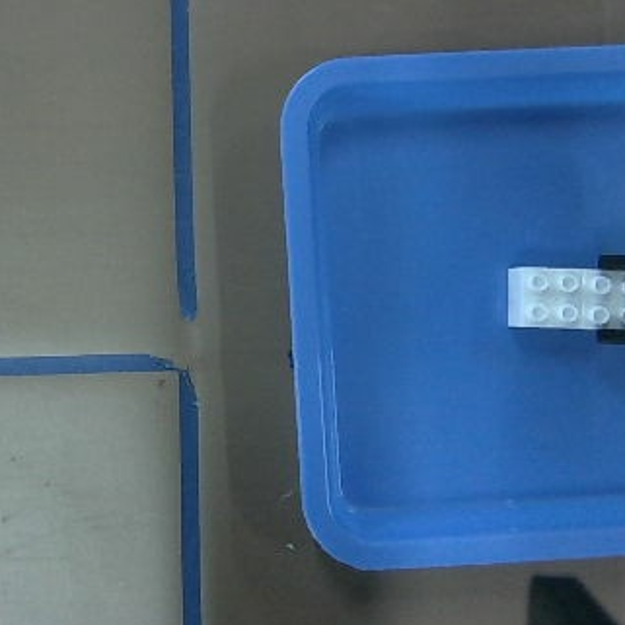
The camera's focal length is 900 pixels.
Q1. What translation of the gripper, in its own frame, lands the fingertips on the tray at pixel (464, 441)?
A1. right by 140 mm; down by 75 mm; forward by 328 mm

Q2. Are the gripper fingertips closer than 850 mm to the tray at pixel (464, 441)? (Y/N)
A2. Y

